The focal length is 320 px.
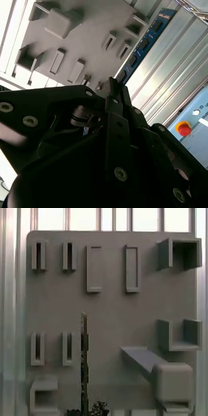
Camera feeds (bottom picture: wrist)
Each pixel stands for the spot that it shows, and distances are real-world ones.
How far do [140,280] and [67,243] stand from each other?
0.315 feet

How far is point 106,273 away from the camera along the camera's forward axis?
393 millimetres

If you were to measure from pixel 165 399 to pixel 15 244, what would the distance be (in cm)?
24.7

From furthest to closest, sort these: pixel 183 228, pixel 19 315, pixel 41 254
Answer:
pixel 183 228
pixel 19 315
pixel 41 254

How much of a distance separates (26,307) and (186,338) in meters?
0.19

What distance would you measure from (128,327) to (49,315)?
3.84 inches

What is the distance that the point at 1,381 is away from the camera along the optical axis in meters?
0.39

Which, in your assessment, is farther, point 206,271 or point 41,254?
point 206,271

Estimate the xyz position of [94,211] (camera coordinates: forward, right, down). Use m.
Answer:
(0.396, -0.012, -0.125)

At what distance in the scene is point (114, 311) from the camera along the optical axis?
0.40 meters

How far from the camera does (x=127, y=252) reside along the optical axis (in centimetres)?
38.7

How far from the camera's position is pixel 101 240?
1.279 feet

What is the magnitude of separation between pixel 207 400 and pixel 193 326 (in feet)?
0.34

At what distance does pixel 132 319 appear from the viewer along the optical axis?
1.312 feet

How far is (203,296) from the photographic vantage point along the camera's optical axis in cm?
41.8

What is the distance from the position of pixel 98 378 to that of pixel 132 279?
0.13 meters

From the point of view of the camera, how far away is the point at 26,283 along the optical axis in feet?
1.25

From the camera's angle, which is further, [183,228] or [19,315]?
[183,228]

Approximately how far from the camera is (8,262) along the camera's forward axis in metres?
0.38

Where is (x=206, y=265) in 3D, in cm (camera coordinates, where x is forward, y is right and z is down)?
(41.8, 12.6, -5.9)

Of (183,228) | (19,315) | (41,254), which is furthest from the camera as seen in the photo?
(183,228)

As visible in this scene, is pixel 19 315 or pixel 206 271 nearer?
pixel 19 315

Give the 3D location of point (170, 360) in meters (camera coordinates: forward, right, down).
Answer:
(0.410, 0.079, 0.058)
